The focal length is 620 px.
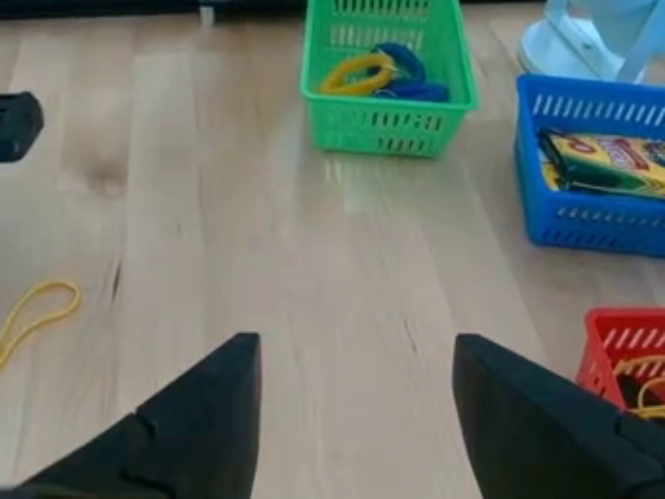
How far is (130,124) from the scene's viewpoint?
17.56 inches

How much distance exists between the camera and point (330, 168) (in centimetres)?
43.3

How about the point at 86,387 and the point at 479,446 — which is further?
the point at 86,387

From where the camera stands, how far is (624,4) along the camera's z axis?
0.45 m

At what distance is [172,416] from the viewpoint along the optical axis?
7.1 cm

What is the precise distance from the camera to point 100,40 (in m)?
0.51

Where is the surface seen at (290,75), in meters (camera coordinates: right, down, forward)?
(-0.034, -0.139, 0.496)

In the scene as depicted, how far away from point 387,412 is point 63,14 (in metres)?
0.43

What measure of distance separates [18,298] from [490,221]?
29.5cm

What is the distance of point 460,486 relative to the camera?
0.30 metres

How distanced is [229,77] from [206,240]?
0.550ft

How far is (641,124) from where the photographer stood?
0.44 meters

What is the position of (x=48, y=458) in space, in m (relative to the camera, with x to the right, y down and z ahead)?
(-0.138, 0.101, 0.293)

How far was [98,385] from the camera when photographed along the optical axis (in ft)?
1.04

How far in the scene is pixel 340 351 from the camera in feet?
1.12

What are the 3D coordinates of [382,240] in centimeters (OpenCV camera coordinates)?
(3.1, -0.5, 39.5)

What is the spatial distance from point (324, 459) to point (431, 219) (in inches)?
6.92

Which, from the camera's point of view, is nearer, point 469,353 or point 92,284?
point 469,353

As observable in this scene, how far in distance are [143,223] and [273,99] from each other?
0.494 feet

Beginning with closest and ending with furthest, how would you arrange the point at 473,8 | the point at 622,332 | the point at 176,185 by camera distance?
the point at 622,332 → the point at 176,185 → the point at 473,8

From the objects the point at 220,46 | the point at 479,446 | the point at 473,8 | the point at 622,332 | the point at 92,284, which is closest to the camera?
the point at 479,446

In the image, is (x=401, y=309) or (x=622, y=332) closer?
(x=622, y=332)
